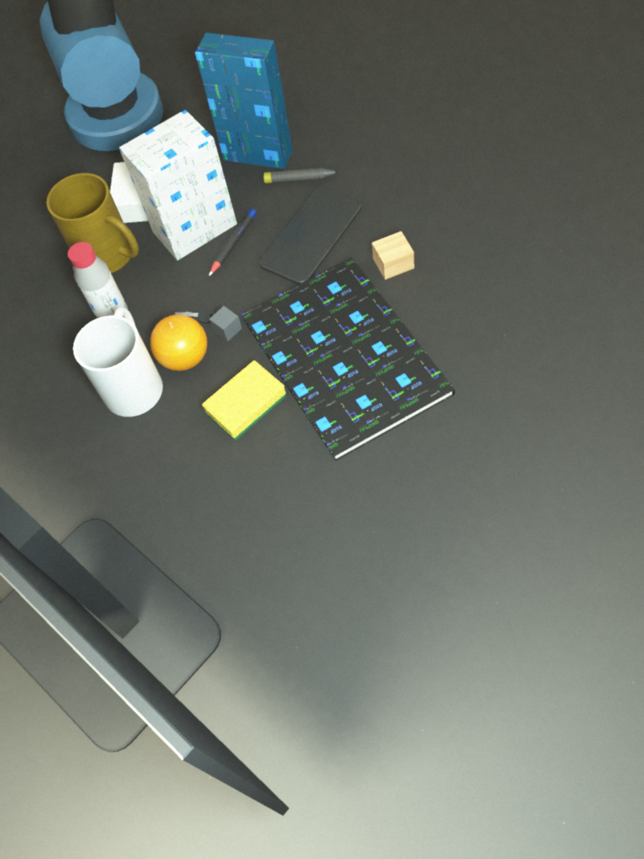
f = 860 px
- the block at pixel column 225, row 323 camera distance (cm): 106.8
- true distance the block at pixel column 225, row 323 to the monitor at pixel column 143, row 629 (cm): 38.6
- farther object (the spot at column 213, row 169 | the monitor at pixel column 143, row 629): spot at column 213, row 169
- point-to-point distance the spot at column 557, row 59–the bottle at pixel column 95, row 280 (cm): 76.1
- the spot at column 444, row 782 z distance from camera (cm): 81.7
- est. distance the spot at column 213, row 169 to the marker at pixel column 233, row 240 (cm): 10.4
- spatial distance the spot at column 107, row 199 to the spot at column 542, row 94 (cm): 64.1
